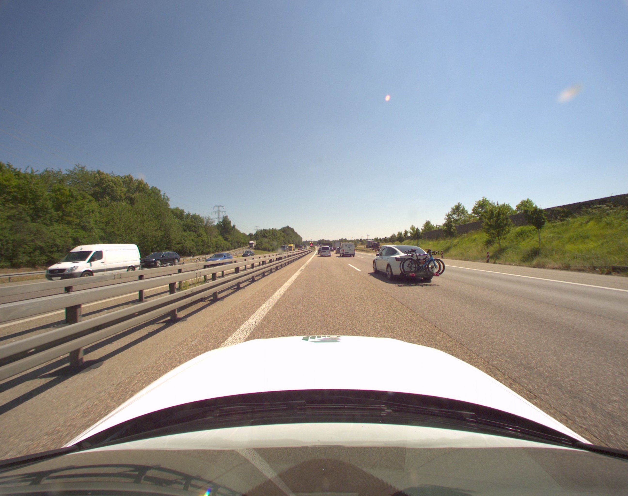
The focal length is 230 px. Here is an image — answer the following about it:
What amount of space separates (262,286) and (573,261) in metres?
21.5

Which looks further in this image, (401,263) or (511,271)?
(511,271)

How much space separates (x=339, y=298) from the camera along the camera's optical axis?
22.7ft

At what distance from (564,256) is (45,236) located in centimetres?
5250

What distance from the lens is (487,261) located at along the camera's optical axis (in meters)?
22.3

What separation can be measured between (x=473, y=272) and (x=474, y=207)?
49.7 meters

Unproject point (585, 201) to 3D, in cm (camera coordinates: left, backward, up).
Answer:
(-2583, -2271, 434)

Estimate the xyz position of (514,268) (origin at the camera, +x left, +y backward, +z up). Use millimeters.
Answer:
(-13582, -16251, -1475)

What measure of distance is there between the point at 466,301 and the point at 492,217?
25970 millimetres

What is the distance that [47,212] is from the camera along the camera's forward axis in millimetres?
29695

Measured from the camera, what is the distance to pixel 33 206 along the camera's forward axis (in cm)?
2865

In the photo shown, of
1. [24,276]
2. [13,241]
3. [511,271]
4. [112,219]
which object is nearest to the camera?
[511,271]

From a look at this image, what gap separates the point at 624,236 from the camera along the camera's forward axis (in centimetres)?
1606

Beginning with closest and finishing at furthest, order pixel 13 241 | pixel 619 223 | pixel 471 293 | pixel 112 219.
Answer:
pixel 471 293, pixel 619 223, pixel 13 241, pixel 112 219

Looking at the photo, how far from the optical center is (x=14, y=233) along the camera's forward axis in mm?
24870

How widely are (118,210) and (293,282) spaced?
146 ft

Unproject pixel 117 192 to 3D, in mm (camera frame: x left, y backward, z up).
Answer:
(40097, -46835, 10640)

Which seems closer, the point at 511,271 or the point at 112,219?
the point at 511,271

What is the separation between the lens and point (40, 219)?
29245 mm

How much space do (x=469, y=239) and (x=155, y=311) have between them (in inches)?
1773

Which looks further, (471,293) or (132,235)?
(132,235)

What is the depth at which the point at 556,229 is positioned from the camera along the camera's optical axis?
2211 cm

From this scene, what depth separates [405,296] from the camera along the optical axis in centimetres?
710
